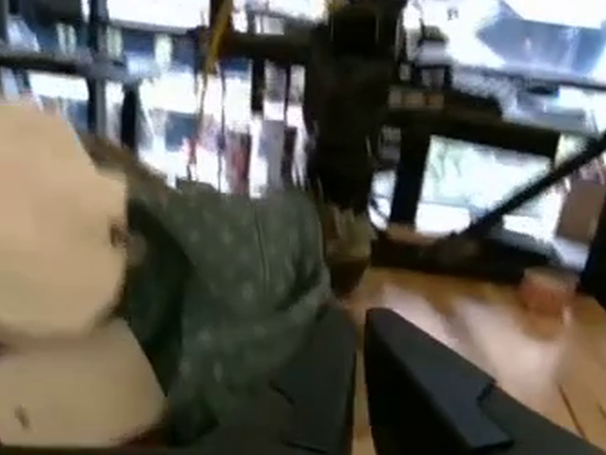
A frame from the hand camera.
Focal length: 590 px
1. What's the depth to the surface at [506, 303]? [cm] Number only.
68.9
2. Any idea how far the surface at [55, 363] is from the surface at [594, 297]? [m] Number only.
0.743
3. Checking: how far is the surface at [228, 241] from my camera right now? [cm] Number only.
16.9
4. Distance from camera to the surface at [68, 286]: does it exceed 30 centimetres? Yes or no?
no
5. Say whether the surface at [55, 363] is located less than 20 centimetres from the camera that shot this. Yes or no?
yes
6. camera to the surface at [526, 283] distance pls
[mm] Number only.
701
